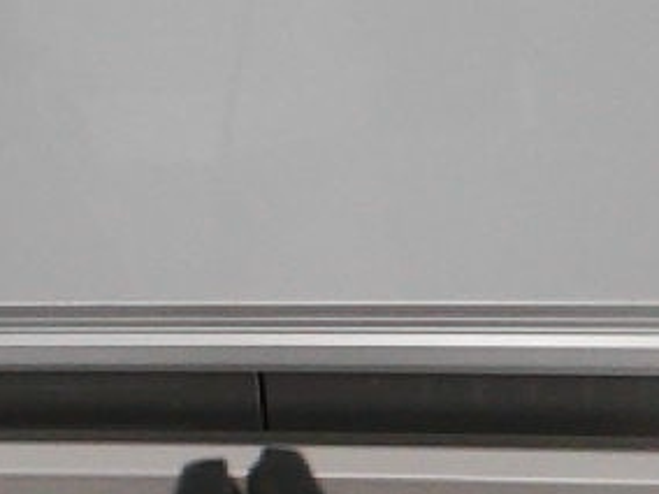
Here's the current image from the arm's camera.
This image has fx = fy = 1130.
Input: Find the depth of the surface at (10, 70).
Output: 27.6 cm.
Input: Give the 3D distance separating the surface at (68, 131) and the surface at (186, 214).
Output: 3.7 cm.
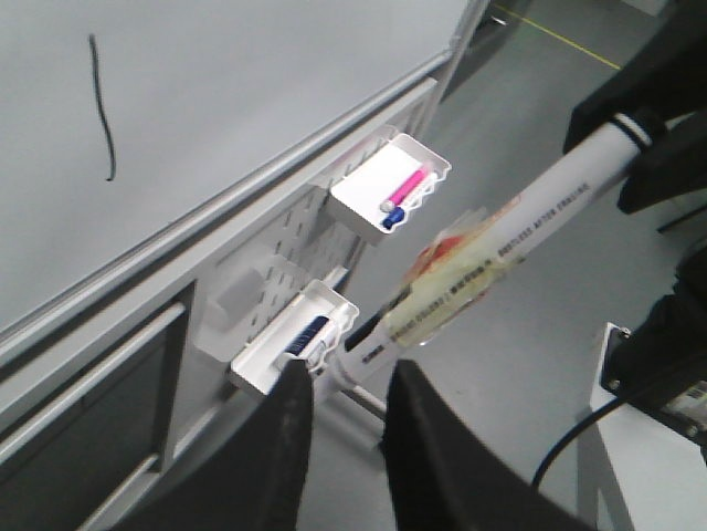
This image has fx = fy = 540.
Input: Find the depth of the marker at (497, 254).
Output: 15.2 cm.
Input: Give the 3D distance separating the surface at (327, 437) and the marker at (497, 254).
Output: 111.1 cm.
